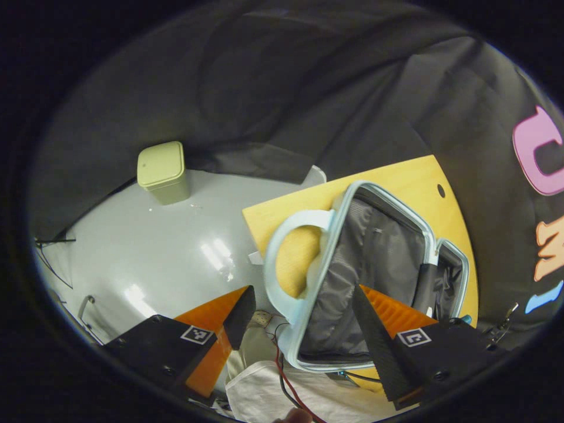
more remote of the spot at (344, 131) and the spot at (300, 316): spot at (344, 131)
the spot at (267, 204) z distance from camera (centimetres): 24.5
larger camera distance the spot at (423, 210) or the spot at (153, 204): spot at (153, 204)
the spot at (439, 242) depth value (centimetres): 25.7
